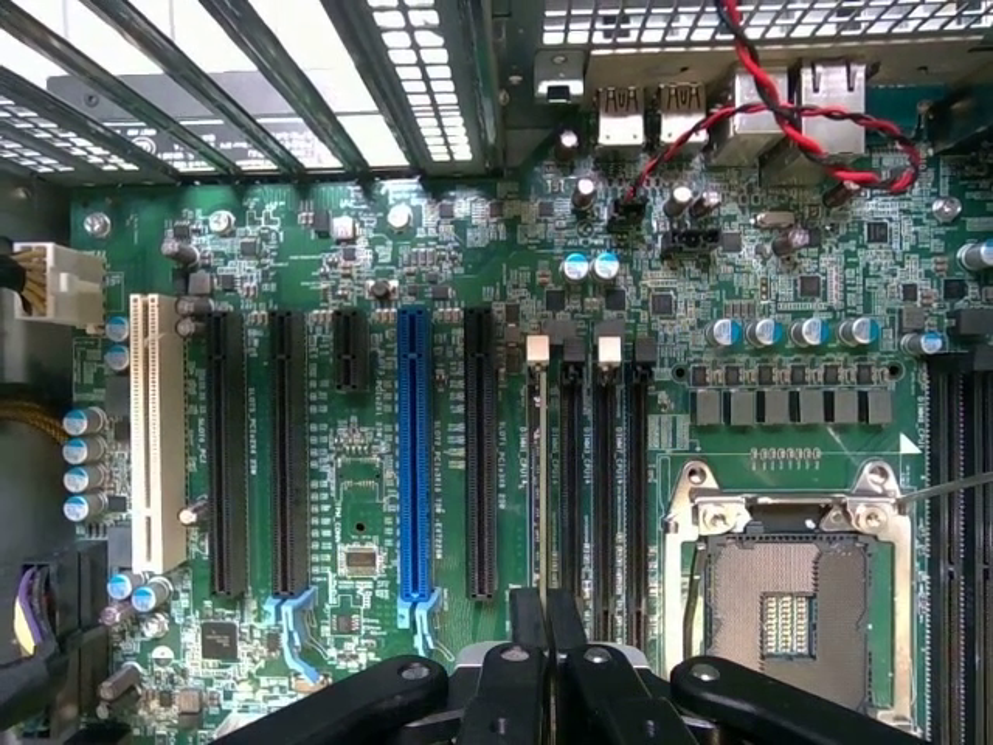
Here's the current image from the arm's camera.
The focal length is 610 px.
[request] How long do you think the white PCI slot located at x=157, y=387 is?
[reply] 8.5 centimeters
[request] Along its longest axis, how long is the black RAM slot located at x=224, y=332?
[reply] 9.0 centimeters
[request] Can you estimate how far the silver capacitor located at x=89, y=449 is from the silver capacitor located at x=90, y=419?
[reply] 0.9 centimeters
